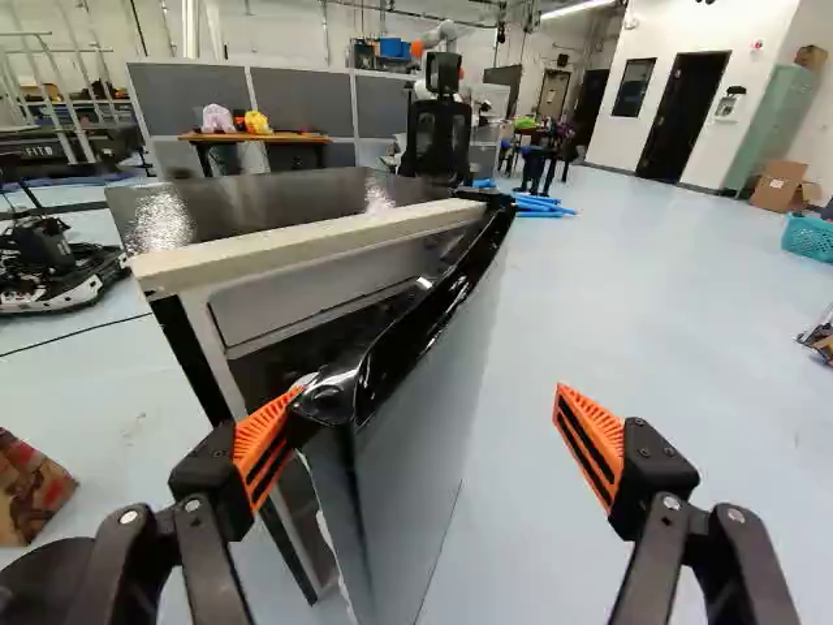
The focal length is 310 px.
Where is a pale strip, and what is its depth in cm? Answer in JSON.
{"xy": [293, 251], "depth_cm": 29.3}
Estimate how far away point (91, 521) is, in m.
0.75
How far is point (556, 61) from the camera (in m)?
6.80
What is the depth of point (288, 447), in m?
0.16
